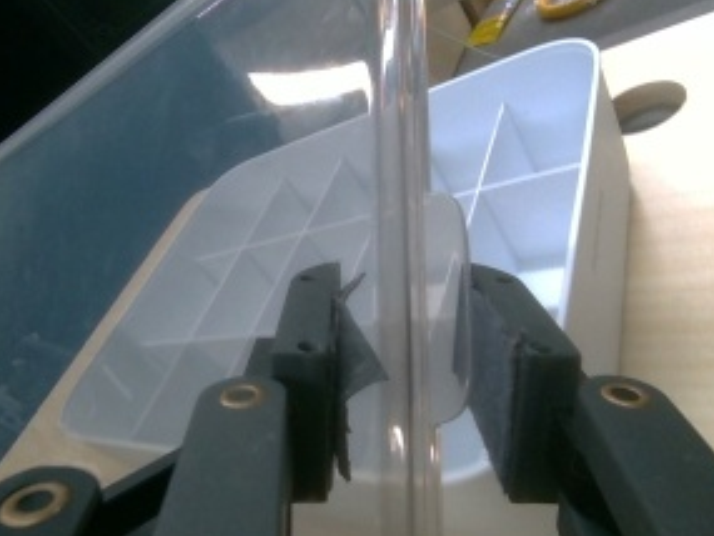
Query: Find the distance between the lid at pixel (131, 196) and the camera.
Result: 9 inches
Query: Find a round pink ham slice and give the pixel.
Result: I can't find the round pink ham slice in this picture.
